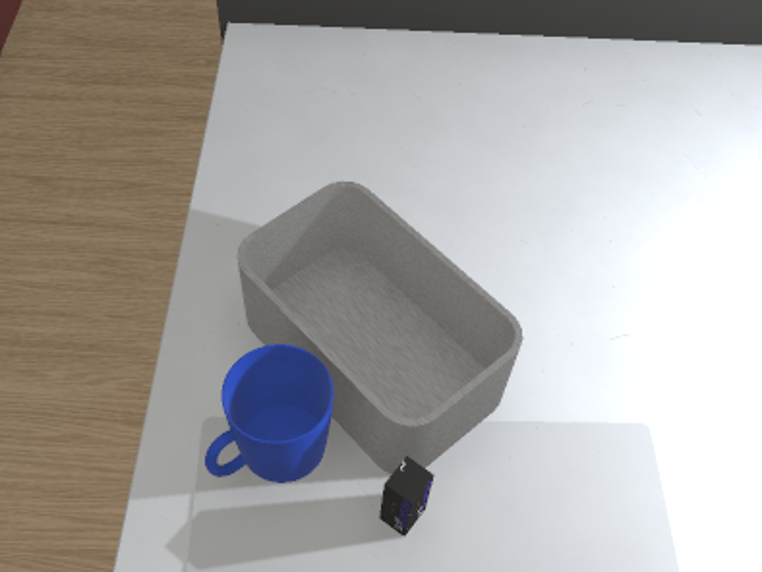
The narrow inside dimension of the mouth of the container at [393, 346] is 13.2 centimeters.
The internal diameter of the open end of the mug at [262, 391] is 8.5 centimeters.
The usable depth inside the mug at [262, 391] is 9.2 centimeters.
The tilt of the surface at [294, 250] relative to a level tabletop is 90°.
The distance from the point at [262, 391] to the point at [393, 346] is 13.6 centimeters.
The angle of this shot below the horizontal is 55°.
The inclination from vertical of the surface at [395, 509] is 0°.
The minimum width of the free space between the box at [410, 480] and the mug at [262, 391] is 6.4 centimeters.
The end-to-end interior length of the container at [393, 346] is 22.5 centimeters.
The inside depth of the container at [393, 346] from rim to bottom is 9.3 centimeters.
